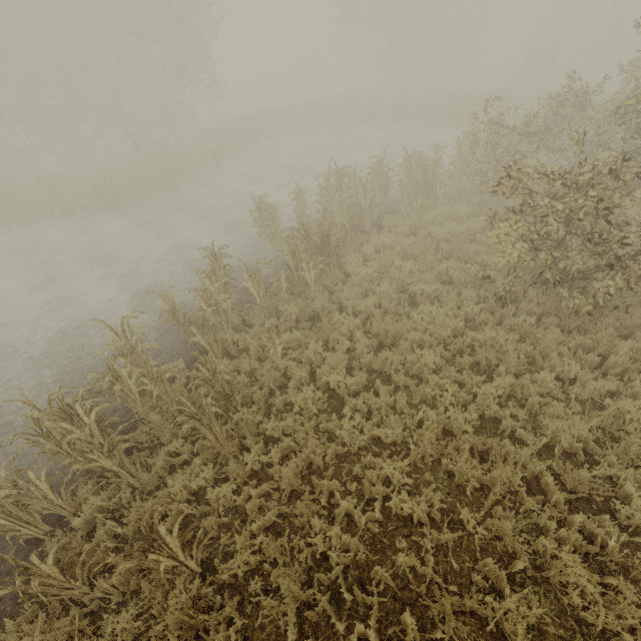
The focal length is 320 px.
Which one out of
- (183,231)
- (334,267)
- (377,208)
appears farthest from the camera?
(183,231)

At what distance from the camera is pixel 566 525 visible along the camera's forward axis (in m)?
4.39

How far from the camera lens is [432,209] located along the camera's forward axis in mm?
11750

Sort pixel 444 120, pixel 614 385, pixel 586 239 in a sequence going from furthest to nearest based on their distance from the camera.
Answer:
pixel 444 120 > pixel 586 239 > pixel 614 385

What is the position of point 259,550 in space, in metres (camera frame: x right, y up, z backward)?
(-0.88, -3.33, -4.65)

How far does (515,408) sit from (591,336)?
2203 millimetres

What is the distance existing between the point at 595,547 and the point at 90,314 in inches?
497

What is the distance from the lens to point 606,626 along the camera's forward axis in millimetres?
3436

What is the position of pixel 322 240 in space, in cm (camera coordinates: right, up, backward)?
(4, 226, -909)

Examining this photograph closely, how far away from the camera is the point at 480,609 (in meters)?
3.77

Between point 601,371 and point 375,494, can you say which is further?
point 601,371

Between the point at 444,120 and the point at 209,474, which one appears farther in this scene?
the point at 444,120

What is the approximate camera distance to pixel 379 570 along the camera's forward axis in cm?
409

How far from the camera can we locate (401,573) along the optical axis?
424 centimetres

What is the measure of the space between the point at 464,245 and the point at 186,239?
10.7 metres

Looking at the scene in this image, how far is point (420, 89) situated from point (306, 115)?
44.6 ft

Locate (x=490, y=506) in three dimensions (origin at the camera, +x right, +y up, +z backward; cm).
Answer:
(241, -263, -454)

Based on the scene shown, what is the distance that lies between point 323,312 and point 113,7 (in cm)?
2520

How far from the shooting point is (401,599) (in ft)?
13.3

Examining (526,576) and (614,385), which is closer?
(526,576)

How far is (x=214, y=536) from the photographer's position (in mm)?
4832

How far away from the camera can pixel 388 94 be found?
33500mm
